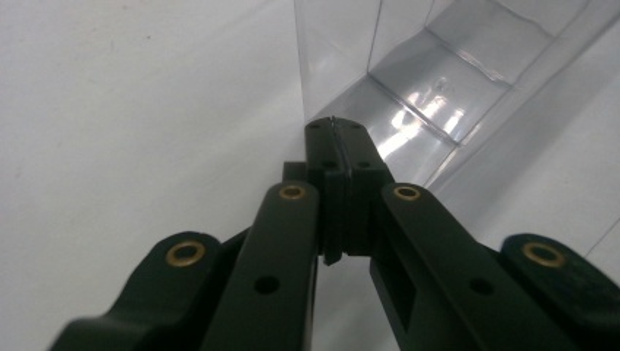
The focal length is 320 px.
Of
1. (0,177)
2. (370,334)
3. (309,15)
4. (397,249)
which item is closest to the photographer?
(397,249)

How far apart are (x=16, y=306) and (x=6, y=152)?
0.067 meters

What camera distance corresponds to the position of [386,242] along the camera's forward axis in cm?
7.9

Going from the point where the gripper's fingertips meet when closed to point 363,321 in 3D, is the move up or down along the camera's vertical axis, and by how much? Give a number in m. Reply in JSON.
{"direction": "down", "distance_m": 0.055}

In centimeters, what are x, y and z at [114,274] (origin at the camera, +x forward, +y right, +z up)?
(11.7, -7.3, -3.7)

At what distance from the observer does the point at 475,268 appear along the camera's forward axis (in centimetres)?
5.8

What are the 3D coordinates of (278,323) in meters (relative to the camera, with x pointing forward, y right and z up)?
(0.047, -0.005, -0.022)

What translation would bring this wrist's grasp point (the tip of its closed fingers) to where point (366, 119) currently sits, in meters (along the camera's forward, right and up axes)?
(0.029, 0.019, 0.020)

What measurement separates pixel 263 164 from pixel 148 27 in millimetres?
103

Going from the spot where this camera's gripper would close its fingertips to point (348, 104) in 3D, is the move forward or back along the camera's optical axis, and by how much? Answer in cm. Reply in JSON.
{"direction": "forward", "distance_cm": 3.3}

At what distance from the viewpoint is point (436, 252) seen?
0.202ft

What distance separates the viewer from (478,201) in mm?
125

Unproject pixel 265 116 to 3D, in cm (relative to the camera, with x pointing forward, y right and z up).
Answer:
(14.2, -2.0, 2.7)

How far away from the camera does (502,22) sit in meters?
0.159

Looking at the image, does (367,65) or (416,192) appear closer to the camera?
(416,192)

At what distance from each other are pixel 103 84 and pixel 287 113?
9.1 cm

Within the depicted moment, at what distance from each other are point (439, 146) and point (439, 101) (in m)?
0.023

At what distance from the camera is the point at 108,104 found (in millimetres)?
146

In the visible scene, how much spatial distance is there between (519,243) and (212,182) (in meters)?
0.107

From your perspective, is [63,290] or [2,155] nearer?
[63,290]

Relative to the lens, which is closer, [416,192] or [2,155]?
[416,192]

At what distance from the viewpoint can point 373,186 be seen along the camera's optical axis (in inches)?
3.47

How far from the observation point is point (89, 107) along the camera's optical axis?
0.478 ft

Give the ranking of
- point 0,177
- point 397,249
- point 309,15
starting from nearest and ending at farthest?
point 397,249 → point 0,177 → point 309,15

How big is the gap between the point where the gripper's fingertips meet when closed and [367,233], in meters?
0.030

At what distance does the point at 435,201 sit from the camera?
79mm

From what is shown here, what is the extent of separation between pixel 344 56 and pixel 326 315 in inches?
4.56
